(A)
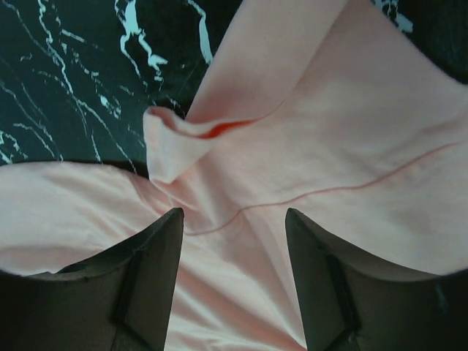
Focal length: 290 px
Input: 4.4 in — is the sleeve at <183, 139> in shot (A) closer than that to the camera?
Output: no
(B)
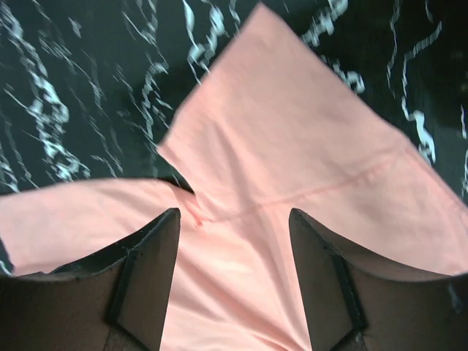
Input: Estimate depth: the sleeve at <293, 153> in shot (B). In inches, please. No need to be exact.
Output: The estimated depth of the sleeve at <293, 153> in shot (B) from the camera is 11 in.
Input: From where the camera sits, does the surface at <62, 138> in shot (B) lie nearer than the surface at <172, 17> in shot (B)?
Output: no
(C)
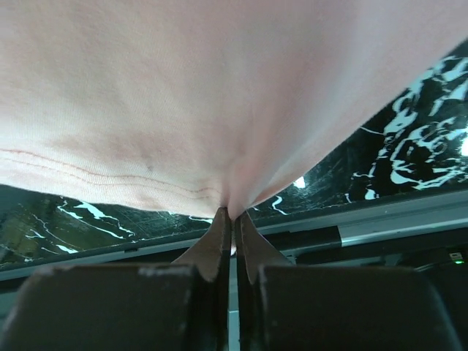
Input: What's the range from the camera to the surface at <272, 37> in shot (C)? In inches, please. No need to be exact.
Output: In camera coordinates, the surface at <272, 37> in shot (C) has a depth of 3 in.
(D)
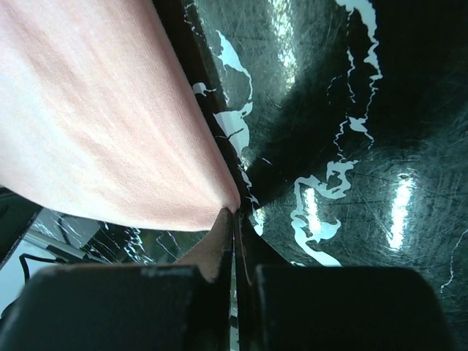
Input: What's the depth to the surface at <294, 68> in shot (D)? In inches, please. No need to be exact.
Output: The surface at <294, 68> in shot (D) appears at a camera distance of 3 in.
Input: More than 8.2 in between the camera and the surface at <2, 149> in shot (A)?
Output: yes
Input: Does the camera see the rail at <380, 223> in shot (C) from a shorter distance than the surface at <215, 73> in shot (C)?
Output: no
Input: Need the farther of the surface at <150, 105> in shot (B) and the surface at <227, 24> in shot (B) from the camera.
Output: Seen from the camera, of the surface at <150, 105> in shot (B) and the surface at <227, 24> in shot (B) the further one is the surface at <150, 105> in shot (B).
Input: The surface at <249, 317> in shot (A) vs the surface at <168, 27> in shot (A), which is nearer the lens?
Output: For the surface at <249, 317> in shot (A) versus the surface at <168, 27> in shot (A), closer to the camera is the surface at <168, 27> in shot (A).
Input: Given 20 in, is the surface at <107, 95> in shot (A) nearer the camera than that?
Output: yes
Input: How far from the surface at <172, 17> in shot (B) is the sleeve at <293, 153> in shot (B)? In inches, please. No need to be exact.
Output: Taking depth into account, the sleeve at <293, 153> in shot (B) and the surface at <172, 17> in shot (B) are 7 in apart.
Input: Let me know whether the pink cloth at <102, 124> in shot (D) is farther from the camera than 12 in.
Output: no
